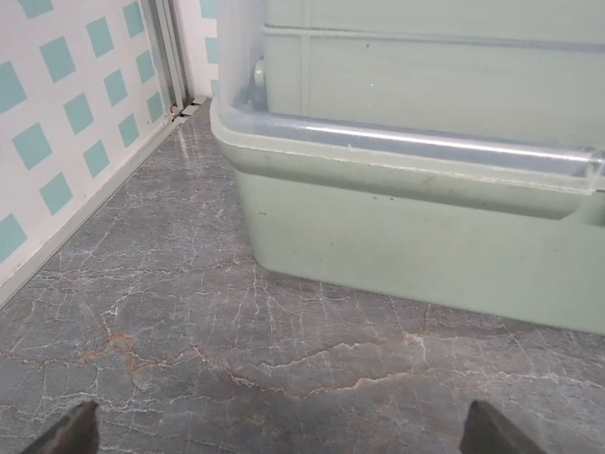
Depth-wise, pixel (321, 256) or pixel (138, 267): which comes first?
Options: pixel (321, 256) | pixel (138, 267)
pixel (321, 256)
Which would the camera see as farther away: pixel (235, 236) or pixel (450, 395)?
Options: pixel (235, 236) | pixel (450, 395)
pixel (235, 236)
Given pixel (207, 350) and pixel (54, 439), return the one closer to the camera.
Options: pixel (54, 439) | pixel (207, 350)
pixel (54, 439)
Not the pixel distance, the real one: how far is pixel (512, 429) from pixel (54, 439)?
Options: 4.7 centimetres | 10.2 centimetres
10.2 centimetres
How far is pixel (512, 429) from me, looking through this camera?
Options: 8.5 centimetres | 15.6 centimetres
8.5 centimetres
dist pixel (207, 350) to pixel (235, 236)?
Options: 4.4 centimetres | 9.1 centimetres
9.1 centimetres
